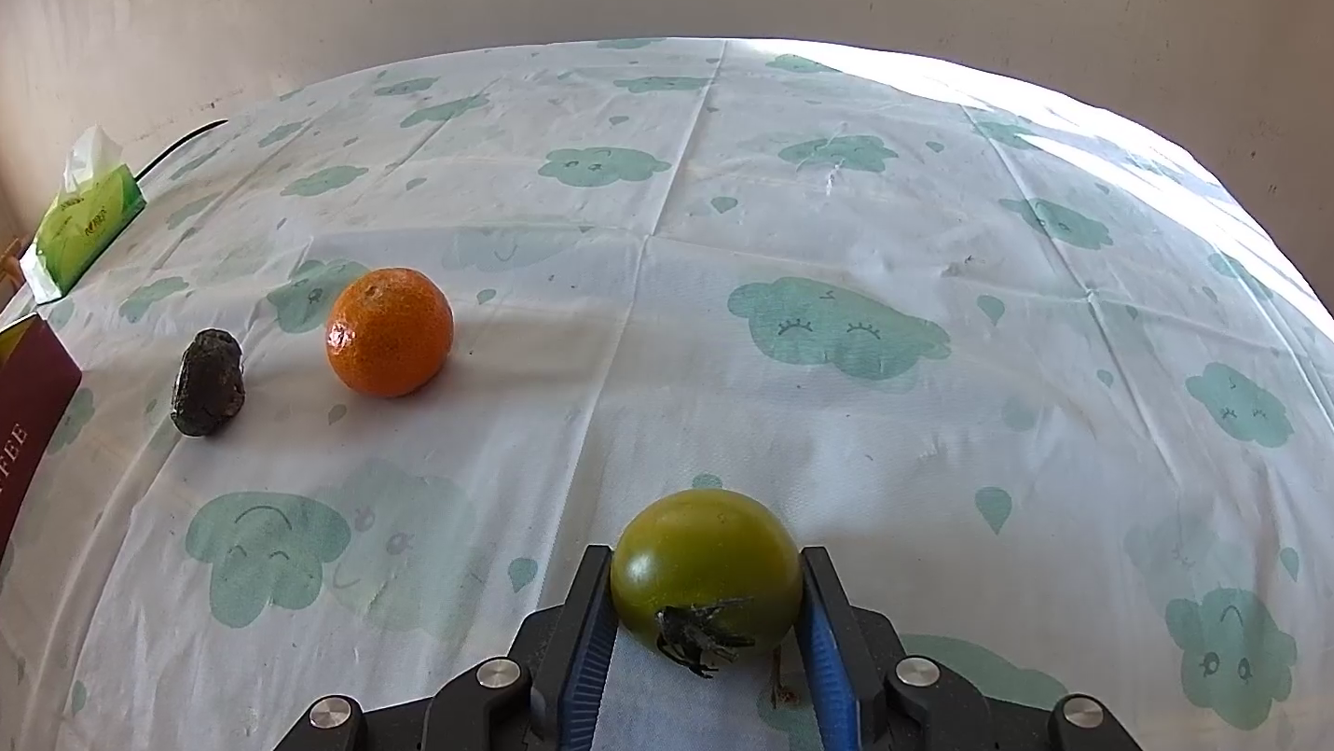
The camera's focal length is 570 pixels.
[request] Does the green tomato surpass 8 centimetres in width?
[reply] No.
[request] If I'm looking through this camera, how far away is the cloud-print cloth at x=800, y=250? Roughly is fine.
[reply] I'd estimate 21 centimetres.
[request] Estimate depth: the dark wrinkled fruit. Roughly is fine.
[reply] Around 14 centimetres.
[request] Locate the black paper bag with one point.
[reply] I can't find the black paper bag in this picture.
